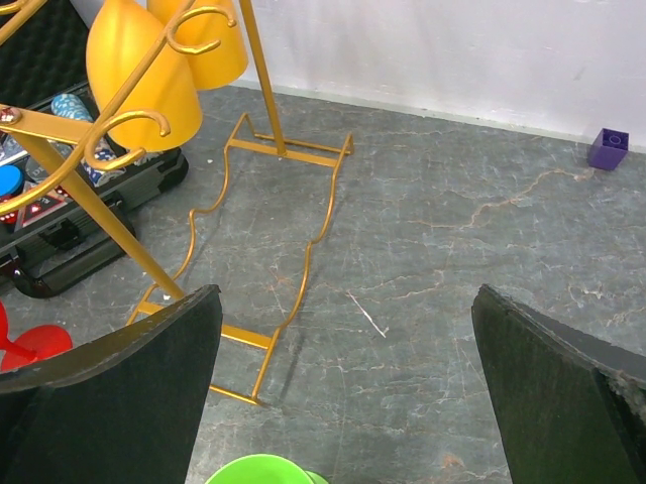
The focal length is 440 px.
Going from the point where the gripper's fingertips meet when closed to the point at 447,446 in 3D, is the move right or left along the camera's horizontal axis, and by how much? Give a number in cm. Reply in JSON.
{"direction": "right", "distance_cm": 11.2}

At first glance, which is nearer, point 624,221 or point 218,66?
point 218,66

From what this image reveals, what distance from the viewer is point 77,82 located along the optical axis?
0.643 meters

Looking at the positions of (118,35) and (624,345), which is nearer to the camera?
(118,35)

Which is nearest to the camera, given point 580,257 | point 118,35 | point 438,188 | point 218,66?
point 118,35

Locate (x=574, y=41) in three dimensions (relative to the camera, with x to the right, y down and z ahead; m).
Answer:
(0.299, -0.238, 0.496)

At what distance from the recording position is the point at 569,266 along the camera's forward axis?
0.485 meters

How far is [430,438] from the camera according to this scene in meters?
0.414

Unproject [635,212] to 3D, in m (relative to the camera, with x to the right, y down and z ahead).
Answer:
(0.387, -0.037, 0.512)

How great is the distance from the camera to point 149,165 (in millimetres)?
544

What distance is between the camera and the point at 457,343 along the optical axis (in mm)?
456

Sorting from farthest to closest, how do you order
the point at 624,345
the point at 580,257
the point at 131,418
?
the point at 580,257
the point at 624,345
the point at 131,418

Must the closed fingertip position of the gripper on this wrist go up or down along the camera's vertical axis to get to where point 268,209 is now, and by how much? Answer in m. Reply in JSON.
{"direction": "up", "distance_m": 0.059}

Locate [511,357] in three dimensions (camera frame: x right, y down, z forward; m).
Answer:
(0.050, 0.030, 0.111)

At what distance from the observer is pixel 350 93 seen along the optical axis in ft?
2.166

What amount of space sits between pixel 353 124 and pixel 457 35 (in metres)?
0.178

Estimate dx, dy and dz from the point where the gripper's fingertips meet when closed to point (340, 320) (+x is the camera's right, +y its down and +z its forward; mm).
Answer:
(12, 69, 334)

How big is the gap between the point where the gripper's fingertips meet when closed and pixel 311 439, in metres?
0.328

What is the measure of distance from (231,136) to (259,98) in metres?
0.101

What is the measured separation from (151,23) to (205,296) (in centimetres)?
28.3

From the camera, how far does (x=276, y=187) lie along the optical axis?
58.3cm

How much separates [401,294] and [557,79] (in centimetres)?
34.8

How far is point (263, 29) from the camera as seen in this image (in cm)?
62.8

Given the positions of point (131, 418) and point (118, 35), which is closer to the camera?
point (131, 418)

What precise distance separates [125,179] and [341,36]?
0.339m

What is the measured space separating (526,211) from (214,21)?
406 millimetres

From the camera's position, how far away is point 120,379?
86 millimetres
